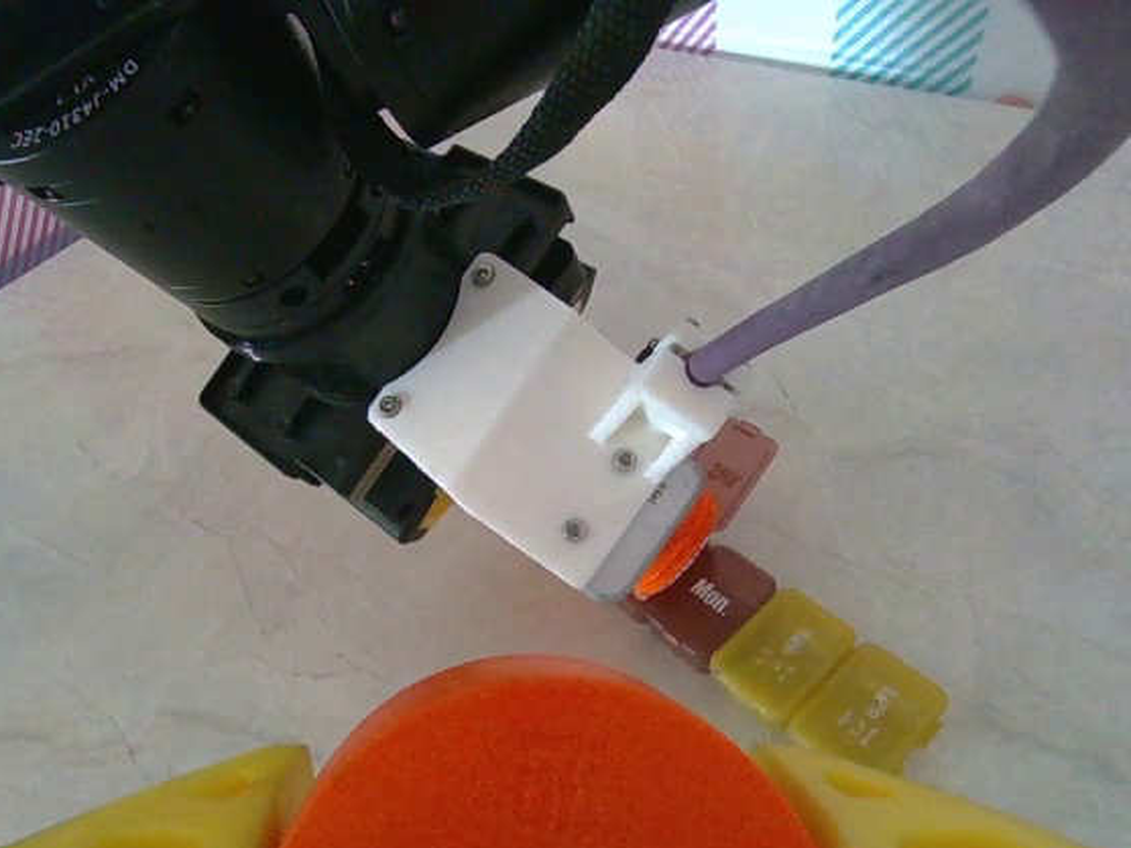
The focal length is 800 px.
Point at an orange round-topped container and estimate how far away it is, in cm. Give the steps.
Position in the image: (527, 814)
Endpoints: (298, 816), (796, 816)
Apparent span = 796 − 298 = 498 px
True span ≈ 4.1 cm
Depth = focal length × true span / apparent span = 800 × 4.1 / 498 = 6.6 cm
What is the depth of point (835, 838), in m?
0.068
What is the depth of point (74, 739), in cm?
32.0
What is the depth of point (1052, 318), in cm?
34.1
